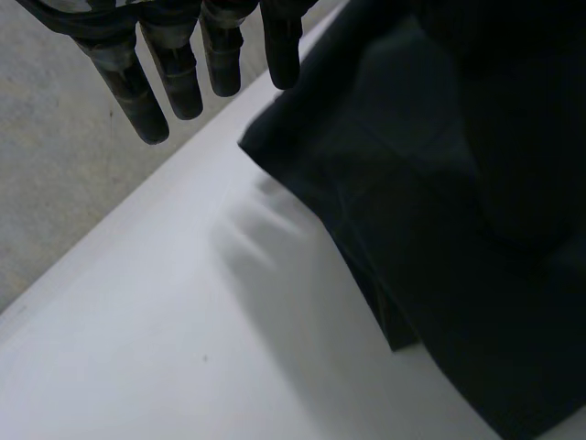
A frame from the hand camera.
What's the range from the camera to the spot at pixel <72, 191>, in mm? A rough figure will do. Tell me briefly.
Roughly 519 millimeters from the viewpoint.

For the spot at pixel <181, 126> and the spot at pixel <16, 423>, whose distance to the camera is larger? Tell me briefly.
That's the spot at pixel <181, 126>.

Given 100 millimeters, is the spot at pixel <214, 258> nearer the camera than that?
no

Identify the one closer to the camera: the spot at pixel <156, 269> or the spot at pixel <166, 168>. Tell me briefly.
The spot at pixel <156, 269> is closer.

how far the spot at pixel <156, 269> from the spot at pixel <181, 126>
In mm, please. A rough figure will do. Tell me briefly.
About 300 millimeters.

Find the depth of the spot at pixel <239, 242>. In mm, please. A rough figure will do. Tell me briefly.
The depth is 291 millimeters.

